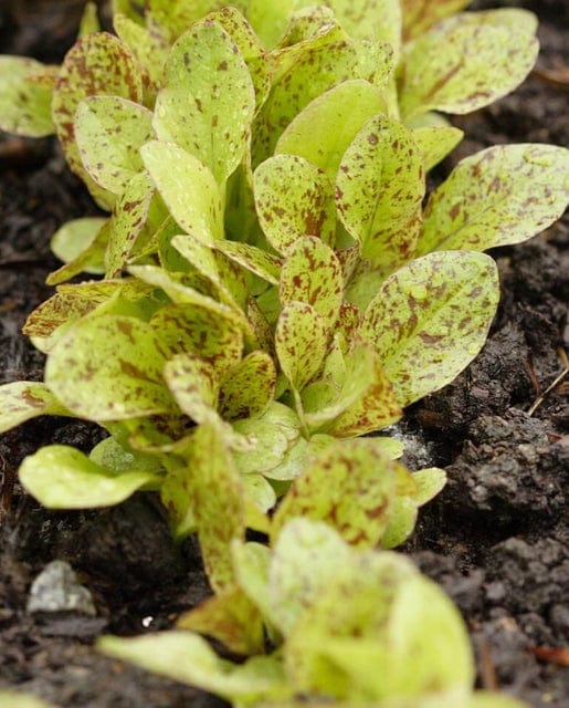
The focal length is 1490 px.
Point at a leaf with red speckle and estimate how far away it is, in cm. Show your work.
Pixel: (85, 81)
Edge pixels: (74, 172), (107, 34)
Apparent span = √((107 − 74)² + (172 − 34)²) = 142 px
True span ≈ 3.7 cm
Distance = focal length × true span ÷ apparent span = 1490 × 3.7 ÷ 142 = 38.8 cm
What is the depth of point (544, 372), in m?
0.390
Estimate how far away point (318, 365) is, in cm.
34.4
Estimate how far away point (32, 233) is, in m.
0.451
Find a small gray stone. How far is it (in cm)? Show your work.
Pixel: (60, 591)
Edge pixels: (32, 583), (93, 603)
Apparent span = √((93 − 32)² + (603 − 583)²) = 64 px
True span ≈ 1.4 cm
Distance = focal length × true span ÷ apparent span = 1490 × 1.4 ÷ 64 = 32.6 cm
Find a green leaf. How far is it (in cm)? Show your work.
Pixel: (199, 664)
Edge pixels: (99, 639), (287, 690)
Apparent span = √((287 − 99)² + (690 − 639)²) = 195 px
True span ≈ 3.6 cm
Distance = focal length × true span ÷ apparent span = 1490 × 3.6 ÷ 195 = 27.5 cm
